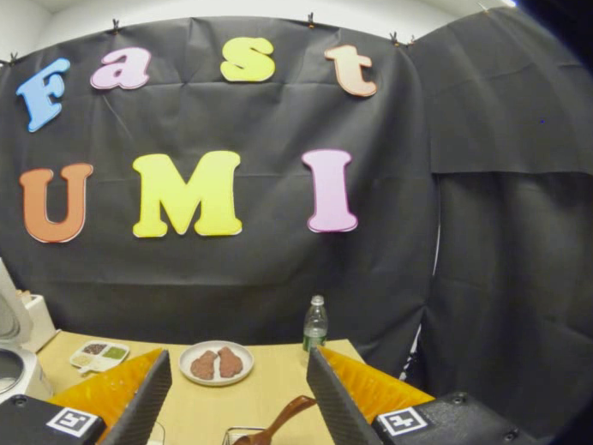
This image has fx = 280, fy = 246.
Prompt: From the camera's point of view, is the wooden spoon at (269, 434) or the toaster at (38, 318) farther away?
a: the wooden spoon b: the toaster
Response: b

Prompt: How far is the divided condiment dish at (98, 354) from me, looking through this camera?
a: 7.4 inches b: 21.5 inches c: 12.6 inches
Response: b

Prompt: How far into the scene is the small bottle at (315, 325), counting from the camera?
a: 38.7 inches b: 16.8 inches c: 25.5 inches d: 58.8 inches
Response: c

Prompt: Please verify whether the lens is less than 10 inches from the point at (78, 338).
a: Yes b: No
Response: b

